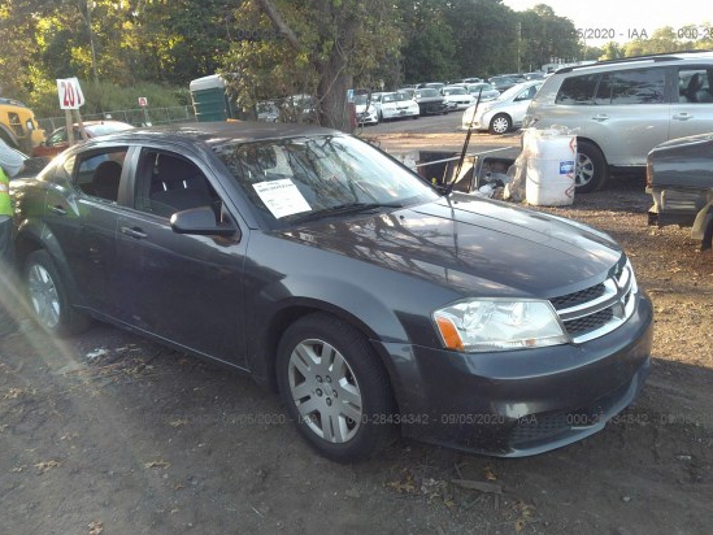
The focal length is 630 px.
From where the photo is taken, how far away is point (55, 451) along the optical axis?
11.2 feet

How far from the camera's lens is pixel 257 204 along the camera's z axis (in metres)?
3.40

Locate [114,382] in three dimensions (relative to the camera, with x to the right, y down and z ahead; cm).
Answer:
(-162, 77, 418)

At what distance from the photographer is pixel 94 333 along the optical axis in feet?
16.6

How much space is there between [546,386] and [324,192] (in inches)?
68.1

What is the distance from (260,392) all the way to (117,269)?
1229mm

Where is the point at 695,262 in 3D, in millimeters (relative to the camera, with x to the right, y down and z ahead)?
(3105, -42, 5867)

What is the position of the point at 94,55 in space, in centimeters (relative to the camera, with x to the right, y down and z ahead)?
(-1541, -1247, 3646)

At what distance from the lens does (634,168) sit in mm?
8816

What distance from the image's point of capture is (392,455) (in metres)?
3.21

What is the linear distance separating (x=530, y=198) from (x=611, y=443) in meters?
5.74

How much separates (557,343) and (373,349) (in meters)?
0.79

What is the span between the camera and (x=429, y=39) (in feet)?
193

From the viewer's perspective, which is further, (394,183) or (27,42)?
(27,42)

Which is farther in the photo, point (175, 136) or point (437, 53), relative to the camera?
point (437, 53)

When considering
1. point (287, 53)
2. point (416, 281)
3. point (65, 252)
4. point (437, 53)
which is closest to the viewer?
point (416, 281)

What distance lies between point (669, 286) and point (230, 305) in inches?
152

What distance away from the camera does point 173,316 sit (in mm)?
3707

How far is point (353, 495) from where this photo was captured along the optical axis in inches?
115

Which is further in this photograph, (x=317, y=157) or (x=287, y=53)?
(x=287, y=53)

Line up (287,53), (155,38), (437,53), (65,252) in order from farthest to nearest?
(437,53), (155,38), (287,53), (65,252)

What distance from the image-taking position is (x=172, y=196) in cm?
398

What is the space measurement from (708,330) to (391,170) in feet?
8.11
